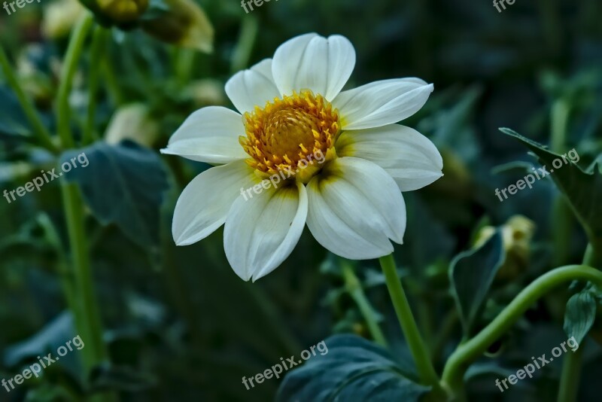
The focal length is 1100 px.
- how far apart the flower disc floret at (290, 132) and the curved stem at (408, 325)
[cm] Answer in a sentence.
- The real-world distance between the flower disc floret at (290, 132) and the curved stem at (408, 325) is approximately 6.3 centimetres.
- Less than 70 centimetres between the lens and the dahlia flower at (304, 159)?
- Yes
- how far away is the flower stem at (83, 276) from the camera in this shot
[cm] Answer in a sentence.
- As far as I can tell, the flower stem at (83, 276) is 38.0 centimetres from the camera.
- From the camera, how far is the white petal at (395, 153) (cm)? Answer in a sentence.
- The camera is separated from the white petal at (395, 153) by 28.9 centimetres.
- What distance is the curved stem at (408, 325) from the camera at (cm)? Answer in a sentence.
- From the lens, the curved stem at (408, 325) is about 30.6 centimetres away.
- Point (348, 108) is how far from the camera (cm)? Answer in a sentence.
- In camera coordinates, point (348, 108) has a depth of 30.7 centimetres.
- Are the camera and the flower disc floret at (290, 132) less than 16 centimetres apart?
- No
- What distance is point (397, 132) from the camera at (cm)? Answer in a sentence.
- Point (397, 132) has a depth from the camera of 29.2 centimetres.
